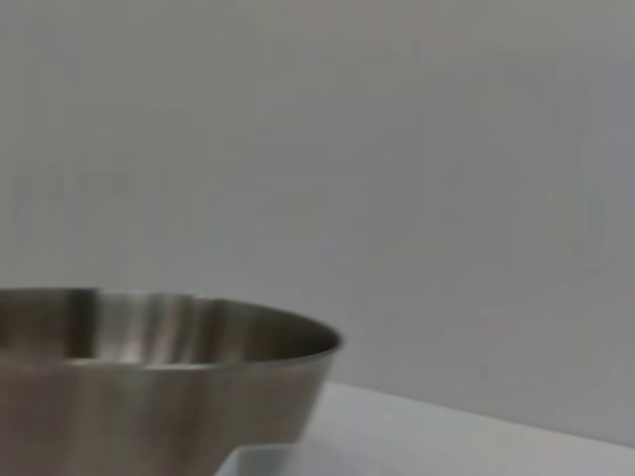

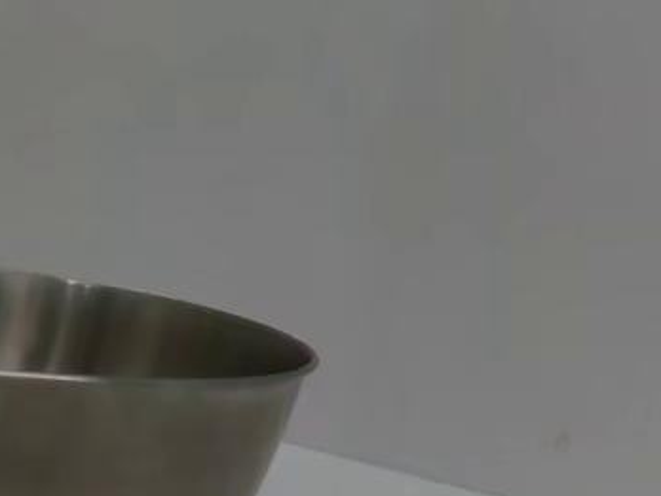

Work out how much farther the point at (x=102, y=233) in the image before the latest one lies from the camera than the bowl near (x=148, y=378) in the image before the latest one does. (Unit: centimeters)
44.2 cm
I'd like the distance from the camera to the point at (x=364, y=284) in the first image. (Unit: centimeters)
57.6 cm
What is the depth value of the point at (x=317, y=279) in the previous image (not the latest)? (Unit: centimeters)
59.4 cm
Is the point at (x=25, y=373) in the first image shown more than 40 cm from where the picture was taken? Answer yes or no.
no
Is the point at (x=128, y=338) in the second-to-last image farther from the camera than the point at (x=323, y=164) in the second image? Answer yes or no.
no
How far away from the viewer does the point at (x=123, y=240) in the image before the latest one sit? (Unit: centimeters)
68.0 cm
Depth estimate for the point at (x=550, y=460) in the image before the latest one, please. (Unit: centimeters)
44.6 cm
